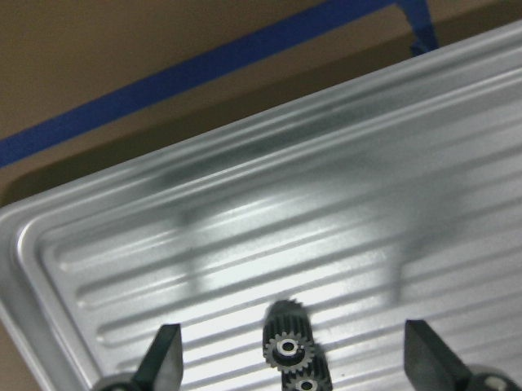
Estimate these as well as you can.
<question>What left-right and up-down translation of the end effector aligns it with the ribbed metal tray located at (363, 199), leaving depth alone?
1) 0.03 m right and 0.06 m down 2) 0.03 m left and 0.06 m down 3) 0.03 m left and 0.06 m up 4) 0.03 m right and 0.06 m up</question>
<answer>4) 0.03 m right and 0.06 m up</answer>
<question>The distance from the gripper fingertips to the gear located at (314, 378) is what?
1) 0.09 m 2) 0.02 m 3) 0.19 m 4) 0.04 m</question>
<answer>2) 0.02 m</answer>
